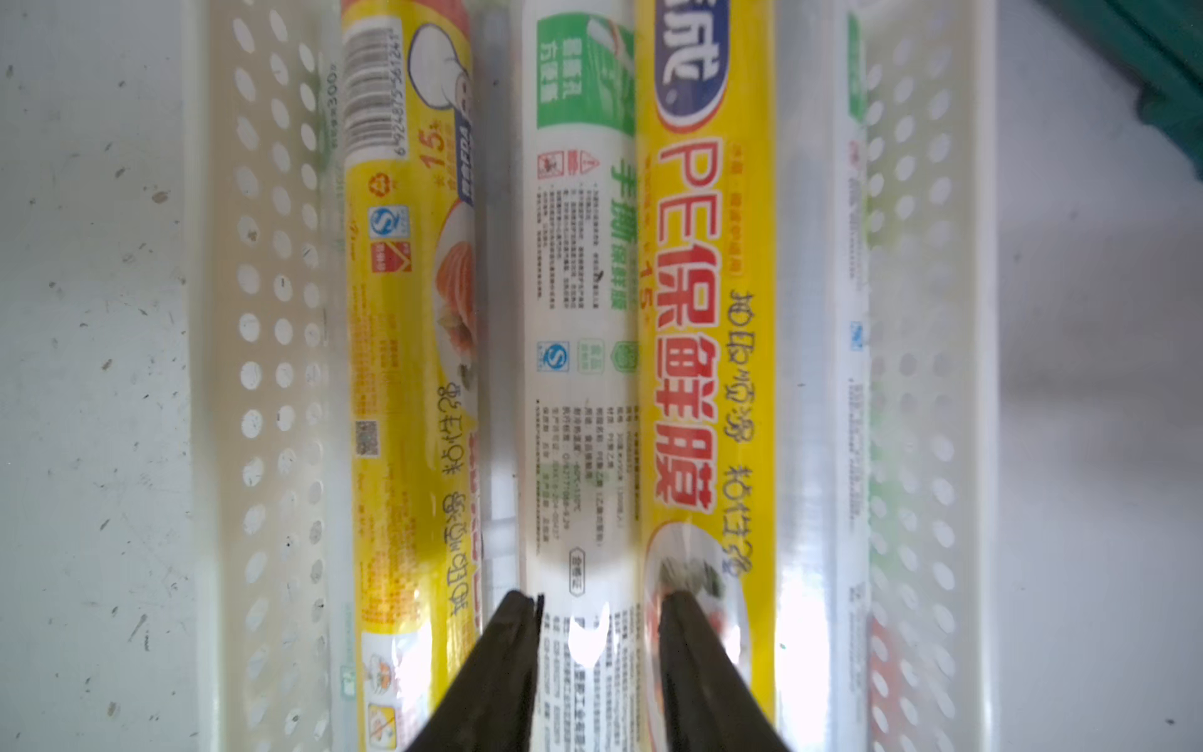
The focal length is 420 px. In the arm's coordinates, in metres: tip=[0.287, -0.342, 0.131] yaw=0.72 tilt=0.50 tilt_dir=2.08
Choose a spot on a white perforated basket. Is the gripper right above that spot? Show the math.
White perforated basket: at (265, 306)
Going straight down, the gripper lands at: (588, 555)
Offset right in the picture ~ -0.106 m
Offset up in the picture ~ 0.073 m
Picture right, in the arm's axes = (cos(yaw), sin(yaw)) = (cos(0.72), sin(0.72)) = (0.752, 0.659)
Picture up, in the arm's axes = (-sin(yaw), cos(yaw)) = (-0.659, 0.752)
Move = offset right * picture right + offset up * picture up = -0.106 * (0.752, 0.659) + 0.073 * (-0.659, 0.752) = (-0.128, -0.015) m
Goal = tip + move = (0.287, -0.342) + (-0.128, -0.015) = (0.159, -0.357) m
Distance to move = sqrt((-0.128)**2 + (-0.015)**2) = 0.129 m
Lined up (within 0.02 m)? 0.129 >= 0.02, so no
